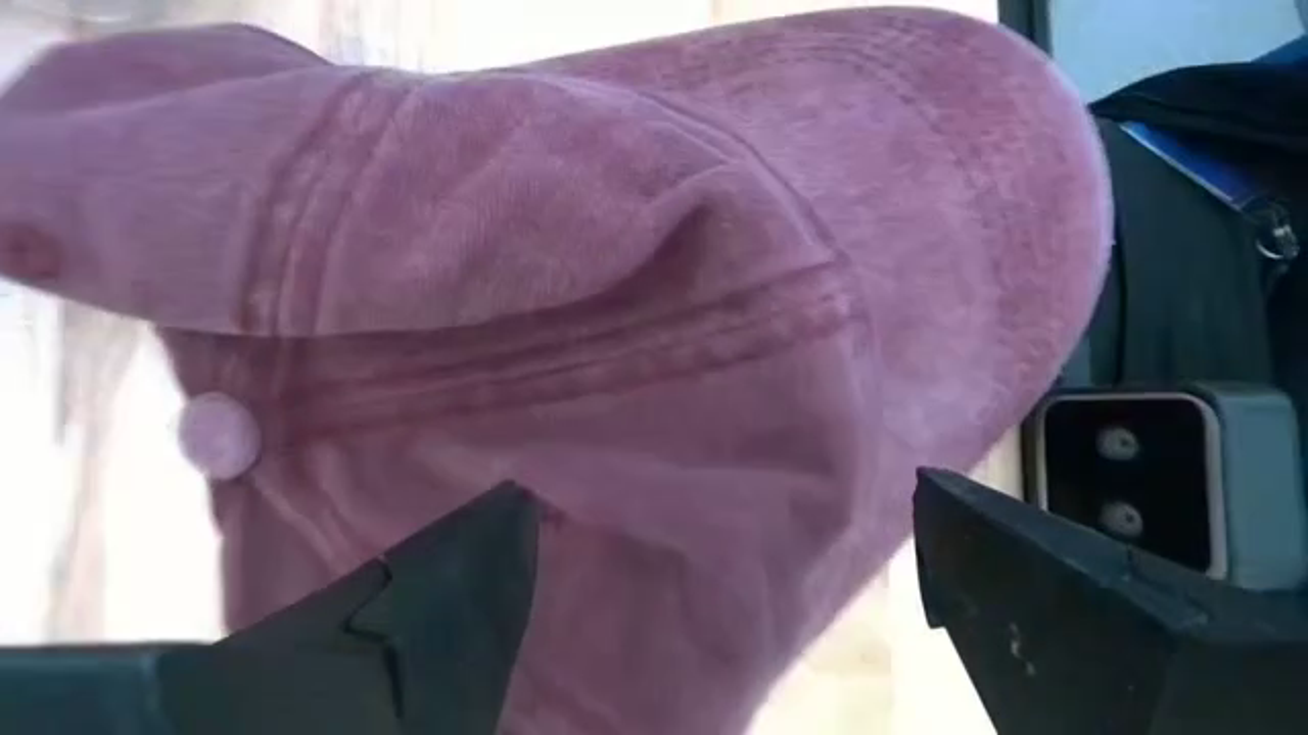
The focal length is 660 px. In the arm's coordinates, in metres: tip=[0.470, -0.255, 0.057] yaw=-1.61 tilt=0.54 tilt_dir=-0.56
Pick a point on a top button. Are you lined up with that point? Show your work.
Top button: pixel (211, 433)
Where the gripper would land: (720, 489)
Gap right in the picture ≈ -0.086 m
Gap up in the picture ≈ 0.010 m
Picture right, in the arm's axes = (cos(yaw), sin(yaw)) = (cos(-1.61), sin(-1.61)) = (-0.039, -0.999)
Picture up, in the arm's axes = (-sin(yaw), cos(yaw)) = (0.999, -0.039)
Move = gap right × picture right + gap up × picture up = -0.086 × (-0.039, -0.999) + 0.010 × (0.999, -0.039) = (0.013, 0.086) m
New position = tip + move = (0.470, -0.255) + (0.013, 0.086) = (0.483, -0.169) m
Distance to move = √(0.013² + 0.086²) = 0.087 m
Lined up (within 0.02 m)? 0.087 ≥ 0.02, so no
